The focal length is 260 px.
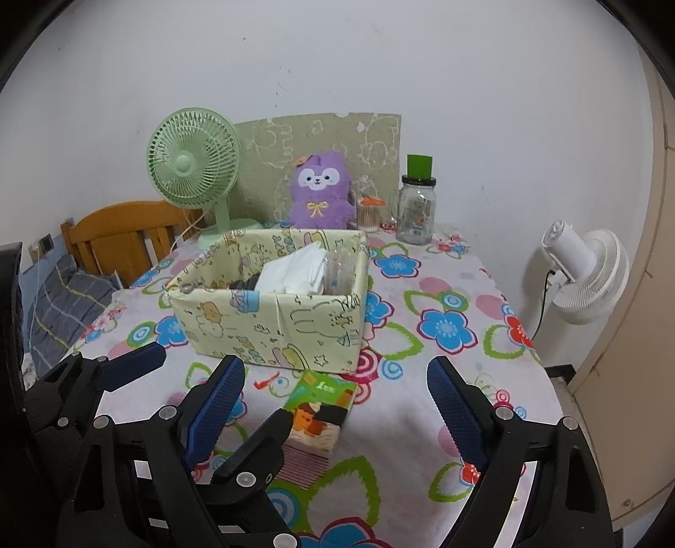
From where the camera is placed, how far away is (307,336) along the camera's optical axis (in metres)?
0.227

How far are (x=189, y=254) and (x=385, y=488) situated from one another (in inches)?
22.80

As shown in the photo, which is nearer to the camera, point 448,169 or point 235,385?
point 235,385

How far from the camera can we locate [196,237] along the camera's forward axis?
0.619m

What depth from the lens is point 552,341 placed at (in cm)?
80.9

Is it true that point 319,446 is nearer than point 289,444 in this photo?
Yes

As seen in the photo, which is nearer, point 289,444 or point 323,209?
point 289,444

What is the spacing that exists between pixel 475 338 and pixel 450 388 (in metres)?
0.240

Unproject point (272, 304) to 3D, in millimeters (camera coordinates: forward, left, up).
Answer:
(210, 52, -13)

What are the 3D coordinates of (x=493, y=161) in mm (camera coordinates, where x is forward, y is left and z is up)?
(519, -406, 328)

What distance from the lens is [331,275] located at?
0.797ft

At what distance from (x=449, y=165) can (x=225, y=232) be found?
1.895 feet

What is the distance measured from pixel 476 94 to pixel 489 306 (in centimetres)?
52.5

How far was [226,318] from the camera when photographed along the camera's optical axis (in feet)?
0.739

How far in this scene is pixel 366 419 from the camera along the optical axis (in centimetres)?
21.2

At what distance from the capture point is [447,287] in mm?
388

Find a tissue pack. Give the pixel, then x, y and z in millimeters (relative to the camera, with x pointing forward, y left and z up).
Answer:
(320, 412), at (196, 12, -101)

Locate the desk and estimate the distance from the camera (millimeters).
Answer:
[422, 422], 204 millimeters

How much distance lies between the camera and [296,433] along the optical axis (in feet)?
0.585
